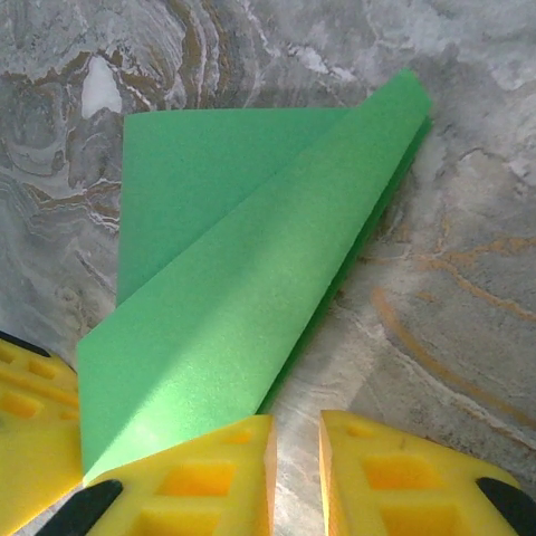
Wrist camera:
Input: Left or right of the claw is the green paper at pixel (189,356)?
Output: Left.
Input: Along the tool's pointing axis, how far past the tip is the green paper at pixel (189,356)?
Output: Approx. 15 millimetres.
